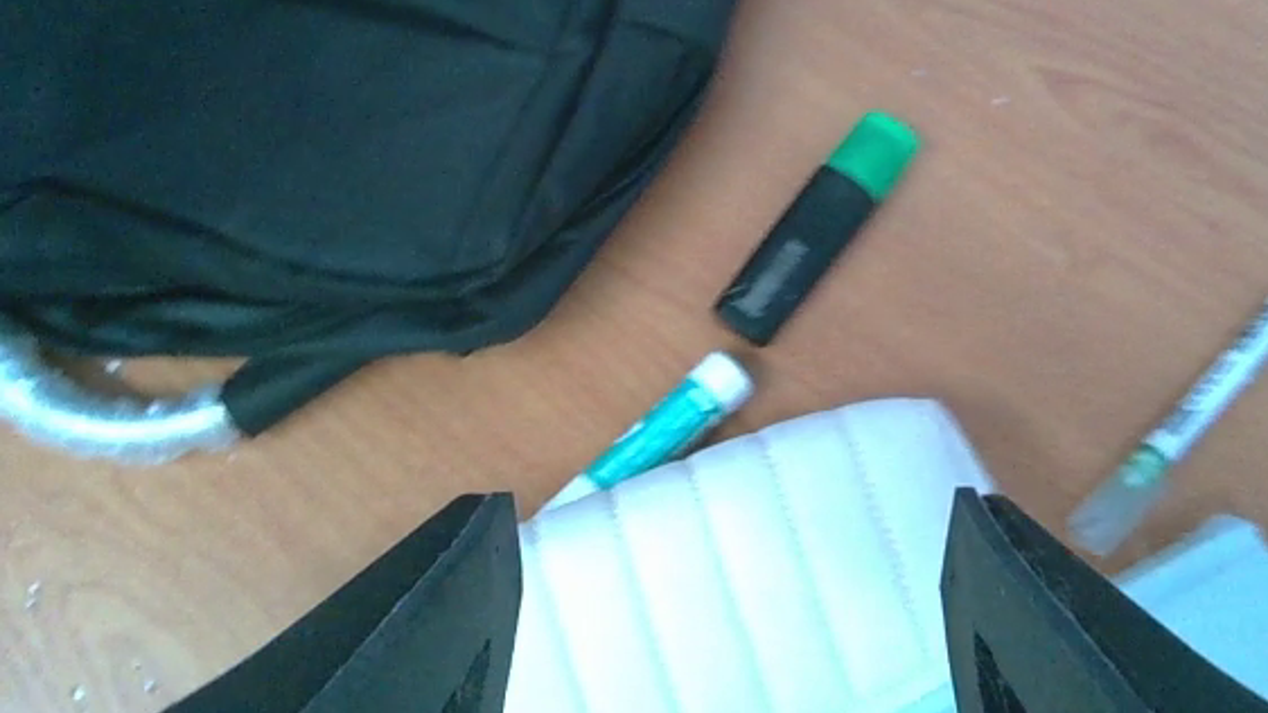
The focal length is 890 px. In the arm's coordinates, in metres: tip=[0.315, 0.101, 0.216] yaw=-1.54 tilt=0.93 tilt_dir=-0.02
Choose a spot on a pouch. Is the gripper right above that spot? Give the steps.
Pouch: pixel (745, 594)
Going straight down, the gripper lands at: (691, 627)
Offset right in the picture ≈ 0.014 m
Offset up in the picture ≈ 0.009 m
Picture right, in the arm's axes = (cos(yaw), sin(yaw)) = (cos(-1.54), sin(-1.54)) = (0.031, -1.000)
Picture up, in the arm's axes = (-sin(yaw), cos(yaw)) = (1.000, 0.031)
Move = offset right × picture right + offset up × picture up = 0.014 × (0.031, -1.000) + 0.009 × (1.000, 0.031) = (0.009, -0.014) m
New position = tip + move = (0.315, 0.101) + (0.009, -0.014) = (0.324, 0.087) m
Length of the move = √(0.009² + (-0.014)²) = 0.017 m
Lined up (within 0.02 m)? 0.017 < 0.02, so yes
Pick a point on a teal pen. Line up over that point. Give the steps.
Teal pen: pixel (666, 420)
Going straight down, the gripper lands at: (691, 627)
Offset right in the picture ≈ -0.010 m
Offset up in the picture ≈ 0.063 m
Picture right, in the arm's axes = (cos(yaw), sin(yaw)) = (cos(-1.54), sin(-1.54)) = (0.031, -1.000)
Picture up, in the arm's axes = (-sin(yaw), cos(yaw)) = (1.000, 0.031)
Move = offset right × picture right + offset up × picture up = -0.010 × (0.031, -1.000) + 0.063 × (1.000, 0.031) = (0.063, 0.012) m
New position = tip + move = (0.315, 0.101) + (0.063, 0.012) = (0.378, 0.113) m
Length of the move = √(0.063² + 0.012²) = 0.064 m
Lined up before moving (within 0.02 m)? 0.064 ≥ 0.02, so no
